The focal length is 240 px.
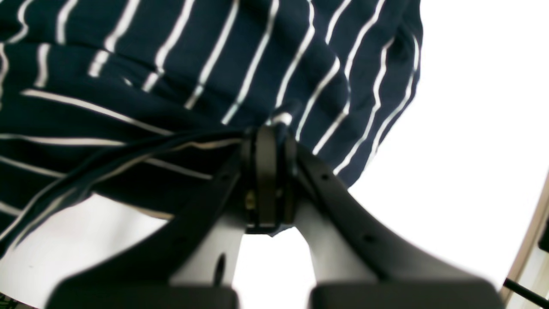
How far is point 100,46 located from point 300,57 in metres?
0.117

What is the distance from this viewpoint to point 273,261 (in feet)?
0.667

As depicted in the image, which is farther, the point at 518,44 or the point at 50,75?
the point at 518,44

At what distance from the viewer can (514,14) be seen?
225 millimetres

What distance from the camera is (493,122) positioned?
247 mm

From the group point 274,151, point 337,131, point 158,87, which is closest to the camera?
point 274,151

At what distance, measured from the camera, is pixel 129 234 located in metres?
0.162

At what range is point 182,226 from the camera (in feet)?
0.201

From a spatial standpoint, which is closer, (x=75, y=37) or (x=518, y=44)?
(x=75, y=37)

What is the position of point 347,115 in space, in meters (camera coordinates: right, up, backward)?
(0.056, 0.031, -0.184)

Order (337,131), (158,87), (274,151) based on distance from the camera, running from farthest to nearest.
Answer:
(337,131) > (158,87) > (274,151)

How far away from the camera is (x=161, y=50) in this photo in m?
0.132

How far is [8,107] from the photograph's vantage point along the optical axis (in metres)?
0.117

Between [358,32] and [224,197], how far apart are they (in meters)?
0.170

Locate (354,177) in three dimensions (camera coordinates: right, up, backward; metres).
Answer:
(0.068, -0.020, -0.204)

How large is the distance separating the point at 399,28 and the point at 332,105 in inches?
3.34

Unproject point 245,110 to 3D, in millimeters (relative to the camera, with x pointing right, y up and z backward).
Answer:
(-19, 28, -151)

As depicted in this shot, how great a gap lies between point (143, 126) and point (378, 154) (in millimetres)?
186

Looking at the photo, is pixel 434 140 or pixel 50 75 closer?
pixel 50 75

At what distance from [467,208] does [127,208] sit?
1.109 ft

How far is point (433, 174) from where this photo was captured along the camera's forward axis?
238 mm

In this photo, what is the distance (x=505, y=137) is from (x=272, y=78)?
280mm

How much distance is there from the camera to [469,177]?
255 mm
